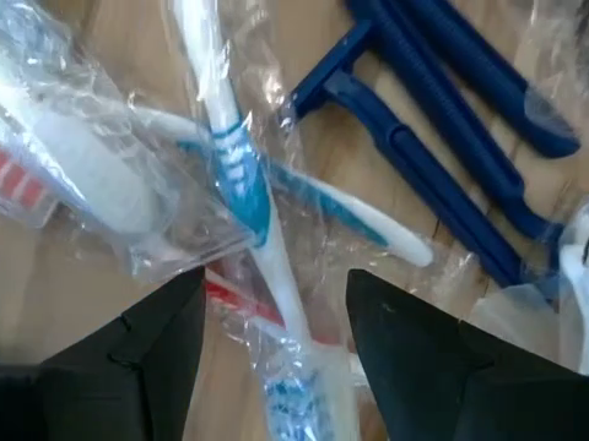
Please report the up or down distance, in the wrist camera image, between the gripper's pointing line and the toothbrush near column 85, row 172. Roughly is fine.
Up: 35 mm.
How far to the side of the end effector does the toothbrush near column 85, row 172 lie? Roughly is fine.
Left: 46 mm.
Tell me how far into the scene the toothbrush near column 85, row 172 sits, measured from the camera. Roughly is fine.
92 mm.
